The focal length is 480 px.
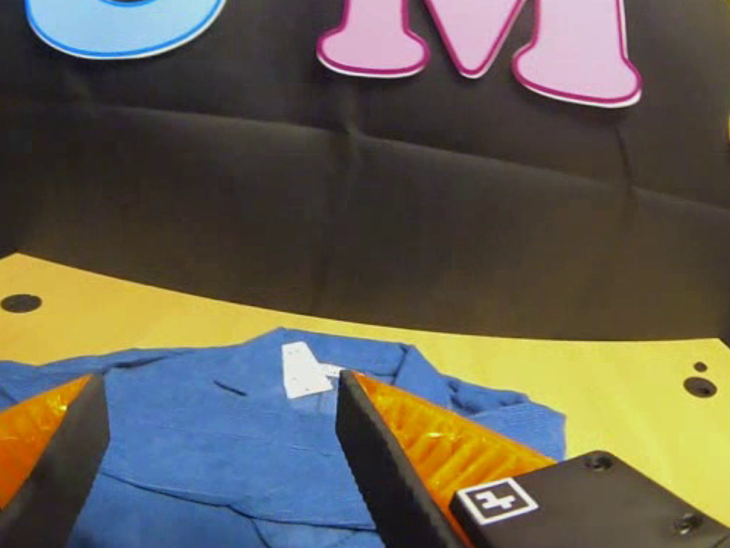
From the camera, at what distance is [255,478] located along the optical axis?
1.008 feet

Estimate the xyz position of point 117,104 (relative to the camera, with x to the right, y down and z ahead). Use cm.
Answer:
(-29.1, -23.0, 46.7)

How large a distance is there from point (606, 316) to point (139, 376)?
557mm

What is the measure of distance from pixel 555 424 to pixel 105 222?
0.600 m

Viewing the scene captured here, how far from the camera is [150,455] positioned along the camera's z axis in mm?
311

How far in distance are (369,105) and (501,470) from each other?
438mm

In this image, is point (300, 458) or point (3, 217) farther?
point (3, 217)

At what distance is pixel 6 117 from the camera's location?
18.47 inches

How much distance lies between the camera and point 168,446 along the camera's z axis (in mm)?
326

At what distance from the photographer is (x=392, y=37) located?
0.424 metres

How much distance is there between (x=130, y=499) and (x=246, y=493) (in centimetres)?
8.2

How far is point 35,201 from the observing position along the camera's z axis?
540mm

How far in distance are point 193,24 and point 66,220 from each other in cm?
36.0

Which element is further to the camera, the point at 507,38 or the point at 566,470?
the point at 507,38

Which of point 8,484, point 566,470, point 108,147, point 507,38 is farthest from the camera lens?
point 108,147

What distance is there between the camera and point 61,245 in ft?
1.879

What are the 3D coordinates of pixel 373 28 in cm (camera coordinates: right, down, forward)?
(2.5, -27.9, 42.1)

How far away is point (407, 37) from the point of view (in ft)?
1.389

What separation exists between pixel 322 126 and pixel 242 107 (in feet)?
0.306

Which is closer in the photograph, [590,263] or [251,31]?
[251,31]

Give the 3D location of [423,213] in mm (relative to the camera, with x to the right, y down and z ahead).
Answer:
(66, -73, 514)

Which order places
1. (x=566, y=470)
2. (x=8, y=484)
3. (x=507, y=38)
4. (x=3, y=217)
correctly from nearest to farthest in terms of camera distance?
(x=8, y=484), (x=566, y=470), (x=507, y=38), (x=3, y=217)

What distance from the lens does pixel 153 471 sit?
0.297 meters
